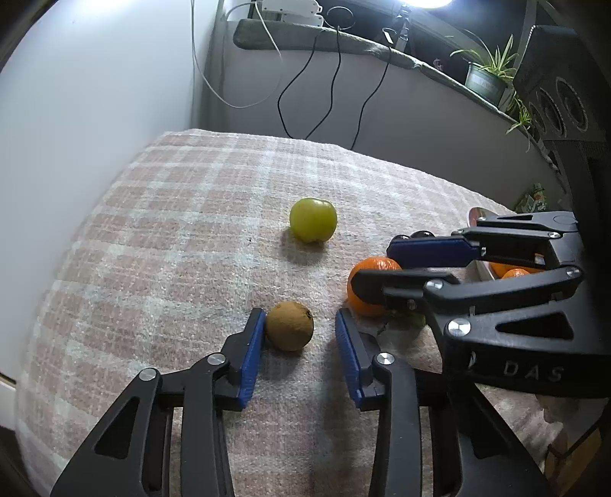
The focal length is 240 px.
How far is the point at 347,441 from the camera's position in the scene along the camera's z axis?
0.09m

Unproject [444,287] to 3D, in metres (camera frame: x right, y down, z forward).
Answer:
(0.053, 0.012, 0.075)

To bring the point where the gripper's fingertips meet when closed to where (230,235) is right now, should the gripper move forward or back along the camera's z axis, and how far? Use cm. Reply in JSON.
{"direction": "forward", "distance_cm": 2.7}

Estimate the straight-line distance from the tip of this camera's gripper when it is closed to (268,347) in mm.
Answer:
27

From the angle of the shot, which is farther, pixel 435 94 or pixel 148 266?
pixel 435 94

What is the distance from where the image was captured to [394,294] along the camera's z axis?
0.307 feet

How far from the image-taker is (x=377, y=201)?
0.731 ft

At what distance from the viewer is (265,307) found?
12.8 cm

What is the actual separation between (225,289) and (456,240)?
135mm

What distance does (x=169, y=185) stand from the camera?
0.18 meters

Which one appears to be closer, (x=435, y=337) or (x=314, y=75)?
(x=435, y=337)

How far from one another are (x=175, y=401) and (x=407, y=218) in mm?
232

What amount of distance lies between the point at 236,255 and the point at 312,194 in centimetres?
9.8

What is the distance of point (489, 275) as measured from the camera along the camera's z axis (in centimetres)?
14.9

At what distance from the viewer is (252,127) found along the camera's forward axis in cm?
49.7

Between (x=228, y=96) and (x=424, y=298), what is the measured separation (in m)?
0.57

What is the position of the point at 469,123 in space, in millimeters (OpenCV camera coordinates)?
(478, -369, 459)

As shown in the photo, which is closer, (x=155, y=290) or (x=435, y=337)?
(x=435, y=337)

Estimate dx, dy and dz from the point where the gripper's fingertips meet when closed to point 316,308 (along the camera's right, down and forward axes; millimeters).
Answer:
(9, -3, 4)

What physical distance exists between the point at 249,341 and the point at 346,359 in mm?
40

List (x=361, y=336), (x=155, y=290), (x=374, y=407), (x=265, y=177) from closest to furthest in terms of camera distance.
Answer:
(x=374, y=407) < (x=361, y=336) < (x=155, y=290) < (x=265, y=177)

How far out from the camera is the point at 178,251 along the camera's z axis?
140 millimetres

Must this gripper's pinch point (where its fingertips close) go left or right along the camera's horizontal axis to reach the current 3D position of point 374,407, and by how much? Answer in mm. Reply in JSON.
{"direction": "right", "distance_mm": 25}

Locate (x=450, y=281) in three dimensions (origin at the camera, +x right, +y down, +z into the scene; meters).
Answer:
(0.060, 0.011, 0.080)

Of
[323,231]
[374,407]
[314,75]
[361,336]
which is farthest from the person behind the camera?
[314,75]

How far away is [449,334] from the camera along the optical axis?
0.05 metres
